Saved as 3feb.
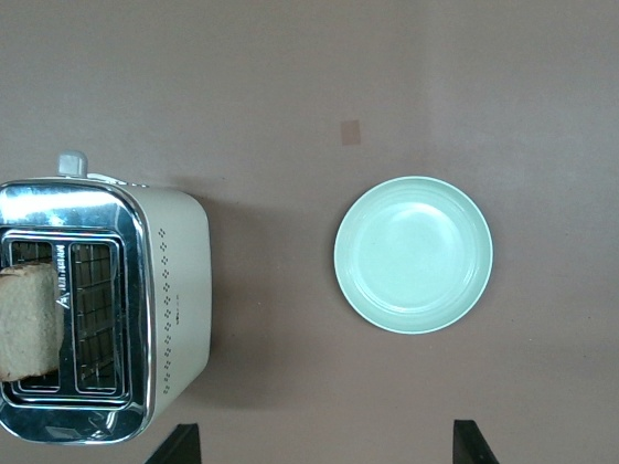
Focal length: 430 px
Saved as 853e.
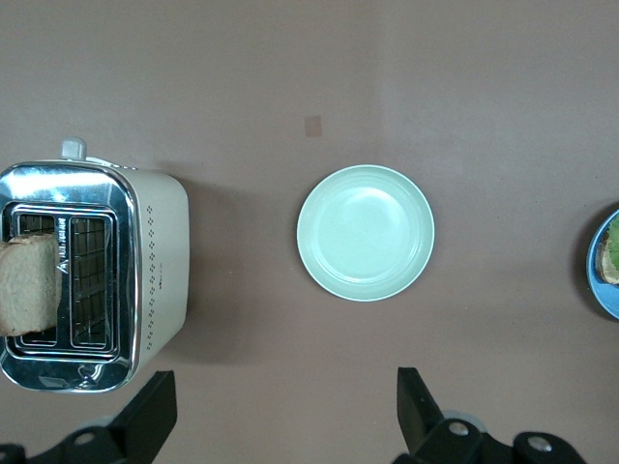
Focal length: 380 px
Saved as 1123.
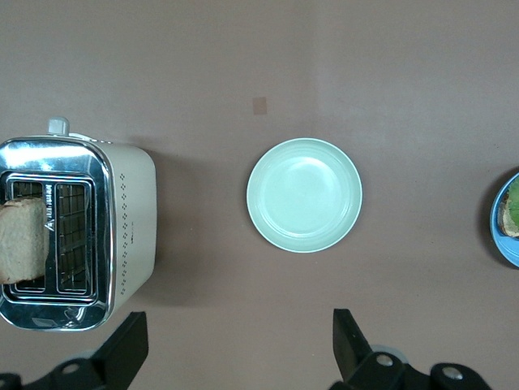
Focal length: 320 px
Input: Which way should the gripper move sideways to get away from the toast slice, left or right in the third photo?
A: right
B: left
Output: A
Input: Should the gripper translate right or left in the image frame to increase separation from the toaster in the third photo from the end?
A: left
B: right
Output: B
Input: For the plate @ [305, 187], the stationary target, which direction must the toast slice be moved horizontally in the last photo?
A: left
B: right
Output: B
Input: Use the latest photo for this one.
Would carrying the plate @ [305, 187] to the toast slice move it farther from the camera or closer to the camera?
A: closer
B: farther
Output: A
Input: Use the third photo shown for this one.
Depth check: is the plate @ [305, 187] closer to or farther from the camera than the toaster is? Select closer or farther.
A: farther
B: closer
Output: A
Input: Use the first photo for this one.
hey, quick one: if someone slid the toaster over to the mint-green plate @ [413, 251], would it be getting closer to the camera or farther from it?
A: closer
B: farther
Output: B
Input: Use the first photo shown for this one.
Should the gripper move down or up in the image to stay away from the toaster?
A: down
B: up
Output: A
